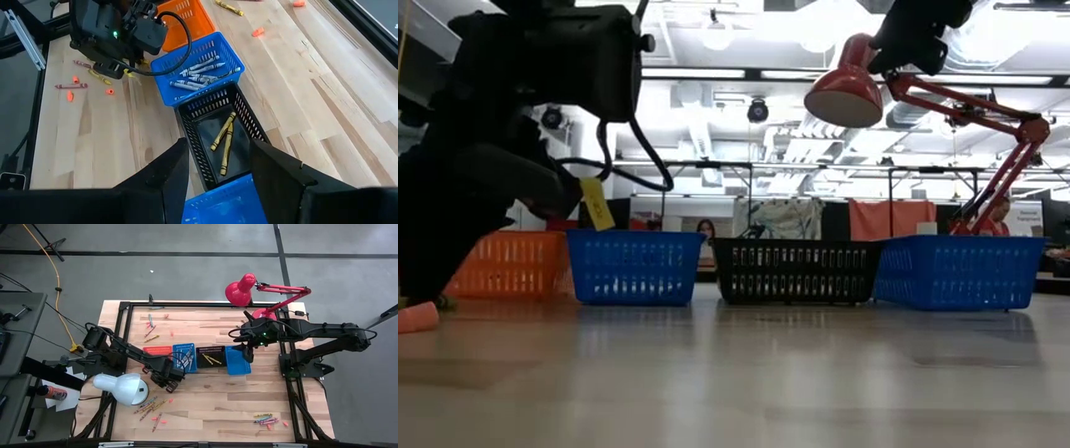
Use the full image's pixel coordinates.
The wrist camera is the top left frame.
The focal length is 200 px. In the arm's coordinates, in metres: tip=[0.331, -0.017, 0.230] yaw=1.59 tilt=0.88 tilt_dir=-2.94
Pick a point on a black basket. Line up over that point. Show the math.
Black basket: pixel (249, 127)
Where the gripper would land: (241, 196)
Error right in the image ≈ 0.023 m
Error up in the image ≈ 0.106 m
Image right, in the arm's axes = (cos(yaw), sin(yaw)) = (cos(1.59), sin(1.59)) = (-0.019, 1.000)
Image up, in the arm's axes = (-sin(yaw), cos(yaw)) = (-1.000, -0.019)
Move = error right · image right + error up · image up = 0.023 · (-0.019, 1.000) + 0.106 · (-1.000, -0.019) = (-0.106, 0.021) m
Target = tip + move = (0.331, -0.017) + (-0.106, 0.021) = (0.225, 0.004) m
Length of the move = √((-0.106)² + 0.021²) = 0.108 m
Lined up to begin with (within 0.02 m)? 0.108 ≥ 0.02, so no
